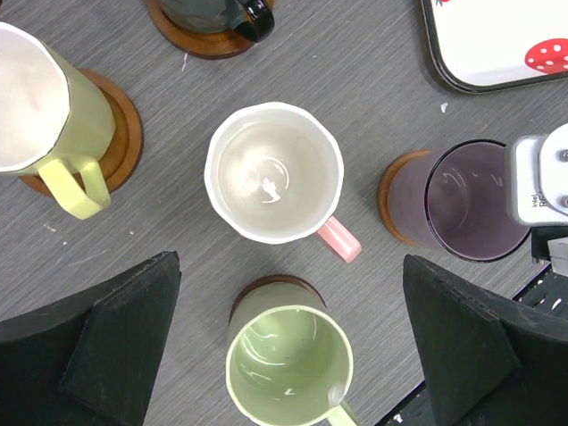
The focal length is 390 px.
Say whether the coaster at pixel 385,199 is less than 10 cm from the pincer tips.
no
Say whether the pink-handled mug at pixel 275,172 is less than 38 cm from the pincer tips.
yes
